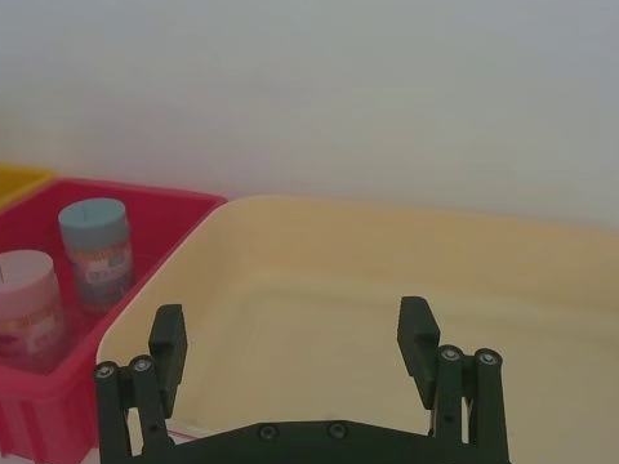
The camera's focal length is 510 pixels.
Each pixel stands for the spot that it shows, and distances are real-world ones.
> What distance separates the spot at (48, 230) from the spot at (201, 30)? Answer in a sentence.
Taking depth into account, the spot at (48, 230) and the spot at (201, 30) are 22.4 cm apart.
> depth from camera for the spot at (468, 12)
Answer in a sentence.
Measured from the camera, the spot at (468, 12) is 35.4 cm away.
> does the spot at (565, 126) exceed 30 cm in distance from the camera
Yes or no?
yes
> depth from camera for the spot at (272, 196)
Answer in a sentence.
Judging by eye, the spot at (272, 196) is 41.8 cm from the camera.
> what depth is the spot at (201, 30) at
Answer in a sentence.
The camera sees the spot at (201, 30) at a depth of 41.1 cm.
> The spot at (254, 156) — depth? Answer in a sentence.
The camera sees the spot at (254, 156) at a depth of 44.8 cm.
> What's the distance to the spot at (48, 230) from the camera position? Answer in a sentence.
The camera is separated from the spot at (48, 230) by 44.2 cm.
